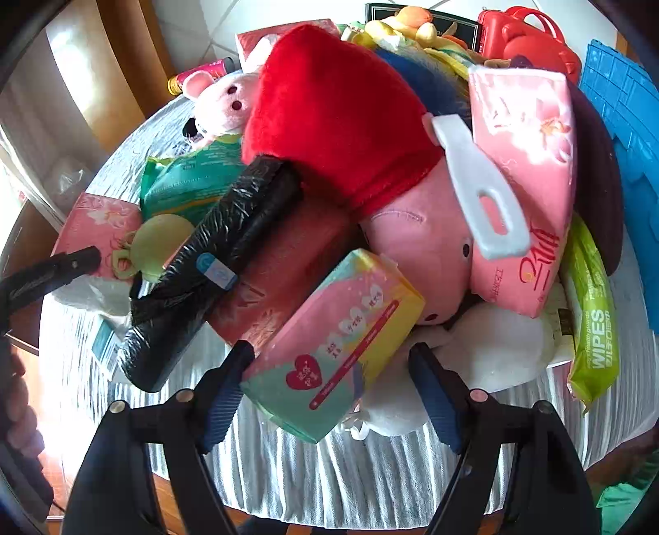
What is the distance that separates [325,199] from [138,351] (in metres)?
0.13

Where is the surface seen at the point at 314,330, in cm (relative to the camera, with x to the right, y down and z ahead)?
(-0.6, 2.0, 9.7)

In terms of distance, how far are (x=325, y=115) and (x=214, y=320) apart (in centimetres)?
11.8

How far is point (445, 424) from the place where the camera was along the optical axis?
71 mm

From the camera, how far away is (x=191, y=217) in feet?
0.66

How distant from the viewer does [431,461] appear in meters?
0.12

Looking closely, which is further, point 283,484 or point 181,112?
point 181,112

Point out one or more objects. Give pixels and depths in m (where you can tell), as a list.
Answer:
- red basket (531,37)
- black wrapped roll (214,263): 0.111 m
- blue tray (626,123)
- red-dressed pink pig plush (350,136): 0.103 m
- green wipes pack (594,312)

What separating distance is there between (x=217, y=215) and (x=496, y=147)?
0.13 metres

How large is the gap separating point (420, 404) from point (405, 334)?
0.04m

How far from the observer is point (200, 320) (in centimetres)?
11.5

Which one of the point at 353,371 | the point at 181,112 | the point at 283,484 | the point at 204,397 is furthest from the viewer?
the point at 181,112

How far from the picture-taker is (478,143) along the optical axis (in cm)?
7.8

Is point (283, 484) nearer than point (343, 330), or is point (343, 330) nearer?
point (343, 330)

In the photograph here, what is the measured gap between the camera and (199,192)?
18.6cm

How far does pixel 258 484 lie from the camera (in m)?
0.12

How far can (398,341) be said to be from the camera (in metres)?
0.10

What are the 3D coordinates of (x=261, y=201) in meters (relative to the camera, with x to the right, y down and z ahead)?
(-0.033, -0.038, 0.117)
